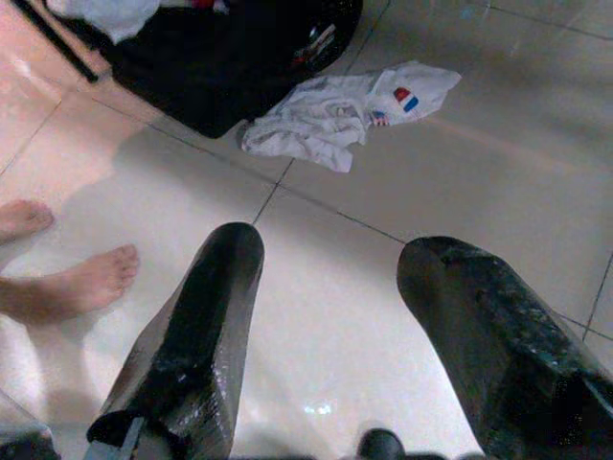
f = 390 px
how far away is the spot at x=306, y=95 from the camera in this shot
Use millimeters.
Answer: Approximately 768 mm
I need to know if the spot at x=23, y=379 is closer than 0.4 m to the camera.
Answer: Nope
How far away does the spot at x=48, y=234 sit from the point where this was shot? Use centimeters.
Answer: Approximately 80.8 cm
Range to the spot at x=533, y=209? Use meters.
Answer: Approximately 0.678 m
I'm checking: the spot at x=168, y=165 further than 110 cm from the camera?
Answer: Nope
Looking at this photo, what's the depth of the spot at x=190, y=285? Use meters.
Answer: Approximately 0.070 m
